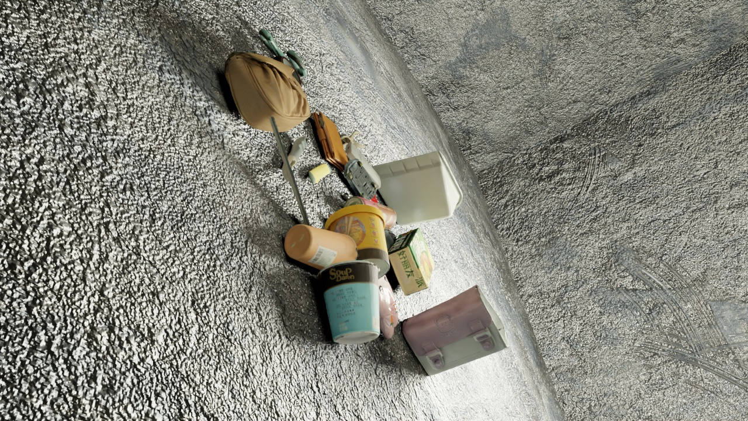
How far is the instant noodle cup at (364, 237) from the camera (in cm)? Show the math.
Opposite edges: (331, 214), (389, 269)
Real size parallel to the image plane ≈ 15.1 cm
Apparent size = √((389 - 331)² + (269 - 214)²) = 80 px
Focal length ≈ 540 px
Depth = focal length · real size / apparent size = 540 · 15.1 / 80 = 101.9 cm
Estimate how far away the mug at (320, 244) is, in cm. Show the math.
Opposite edges: (284, 240), (356, 258)
Real size parallel to the image plane ≈ 12.8 cm
Apparent size = √((356 - 284)² + (258 - 240)²) = 74 px
Depth = focal length · real size / apparent size = 540 · 12.8 / 74 = 93.4 cm
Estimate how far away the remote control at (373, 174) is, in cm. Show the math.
Opposite edges: (345, 143), (380, 188)
Real size parallel to the image plane ≈ 14.5 cm
Apparent size = √((380 - 345)² + (188 - 143)²) = 57 px
Depth = focal length · real size / apparent size = 540 · 14.5 / 57 = 137.4 cm
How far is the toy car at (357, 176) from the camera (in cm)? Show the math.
Opposite edges: (347, 162), (371, 198)
Real size parallel to the image plane ≈ 10.7 cm
Apparent size = √((371 - 347)² + (198 - 162)²) = 43 px
Depth = focal length · real size / apparent size = 540 · 10.7 / 43 = 134.4 cm
